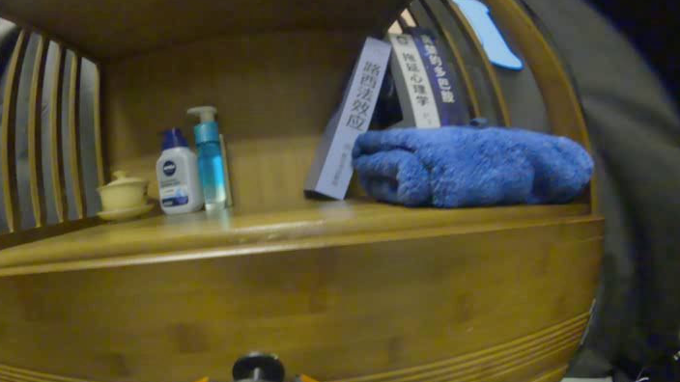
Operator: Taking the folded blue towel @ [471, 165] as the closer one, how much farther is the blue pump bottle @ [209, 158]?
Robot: 22.8cm
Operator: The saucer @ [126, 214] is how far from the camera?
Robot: 36.0cm
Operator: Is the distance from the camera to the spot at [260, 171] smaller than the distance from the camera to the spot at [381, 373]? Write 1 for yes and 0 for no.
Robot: 0
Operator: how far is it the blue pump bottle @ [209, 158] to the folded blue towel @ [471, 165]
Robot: 34.4cm
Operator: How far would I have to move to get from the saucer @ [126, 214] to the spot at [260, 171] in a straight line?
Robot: 22.1cm
